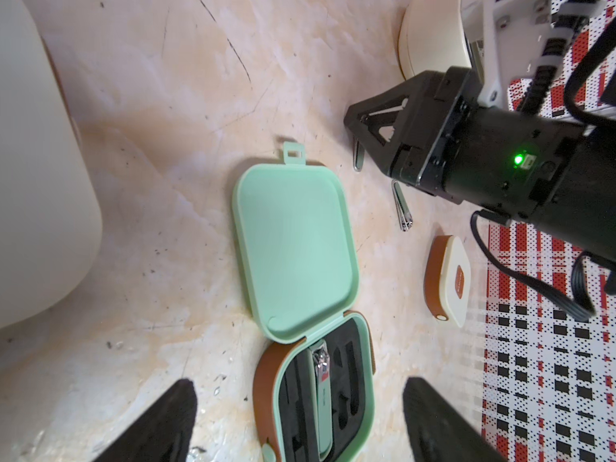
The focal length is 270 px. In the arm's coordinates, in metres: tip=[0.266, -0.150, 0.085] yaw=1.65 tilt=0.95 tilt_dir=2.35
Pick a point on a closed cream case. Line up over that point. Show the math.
Closed cream case: pixel (448, 280)
Where the gripper would land: (200, 349)
Offset right in the image ≈ 0.326 m
Offset up in the image ≈ 0.019 m
Image right, in the arm's axes = (cos(yaw), sin(yaw)) = (cos(1.65), sin(1.65)) = (-0.079, 0.997)
Image up, in the arm's axes = (-sin(yaw), cos(yaw)) = (-0.997, -0.079)
Move = offset right · image right + offset up · image up = 0.326 · (-0.079, 0.997) + 0.019 · (-0.997, -0.079) = (-0.045, 0.324) m
Goal = tip + move = (0.266, -0.150) + (-0.045, 0.324) = (0.221, 0.174) m
Length of the move = √((-0.045)² + 0.324²) = 0.327 m
Lined up to begin with (within 0.02 m)? 0.327 ≥ 0.02, so no
